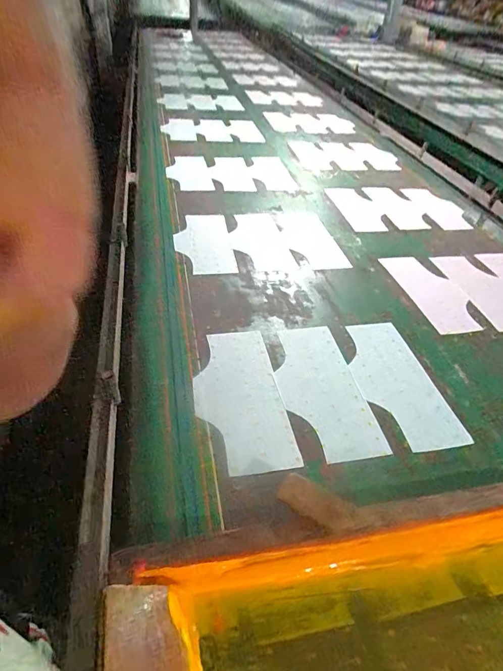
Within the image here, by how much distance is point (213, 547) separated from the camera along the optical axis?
0.471 meters

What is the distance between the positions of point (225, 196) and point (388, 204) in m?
0.591

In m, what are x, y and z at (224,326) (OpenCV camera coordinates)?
(-0.057, -0.020, 0.829)

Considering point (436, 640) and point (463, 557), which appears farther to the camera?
point (463, 557)

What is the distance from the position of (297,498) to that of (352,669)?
0.181 meters

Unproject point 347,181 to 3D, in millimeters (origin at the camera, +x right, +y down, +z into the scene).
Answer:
(386, -622, 1566)

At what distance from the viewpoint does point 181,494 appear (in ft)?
1.826

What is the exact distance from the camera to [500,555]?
530 millimetres

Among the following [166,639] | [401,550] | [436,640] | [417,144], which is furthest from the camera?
[417,144]

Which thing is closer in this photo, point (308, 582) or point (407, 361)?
point (308, 582)

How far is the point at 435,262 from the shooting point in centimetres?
113.2

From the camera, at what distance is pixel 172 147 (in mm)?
1708

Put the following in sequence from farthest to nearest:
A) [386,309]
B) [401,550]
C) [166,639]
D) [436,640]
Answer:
[386,309], [401,550], [436,640], [166,639]

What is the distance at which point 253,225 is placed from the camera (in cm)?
123.4

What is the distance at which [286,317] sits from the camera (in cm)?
87.4

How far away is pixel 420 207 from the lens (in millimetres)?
1457

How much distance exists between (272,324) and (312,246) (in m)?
0.559

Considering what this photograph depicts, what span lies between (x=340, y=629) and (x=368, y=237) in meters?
1.025

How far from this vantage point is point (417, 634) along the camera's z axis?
456 mm

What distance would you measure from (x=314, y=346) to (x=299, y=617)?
0.467 metres

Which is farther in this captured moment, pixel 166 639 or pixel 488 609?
pixel 488 609

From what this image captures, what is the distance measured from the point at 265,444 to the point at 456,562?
302 millimetres

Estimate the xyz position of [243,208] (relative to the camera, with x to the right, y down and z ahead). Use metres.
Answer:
(-0.029, -0.442, 1.352)
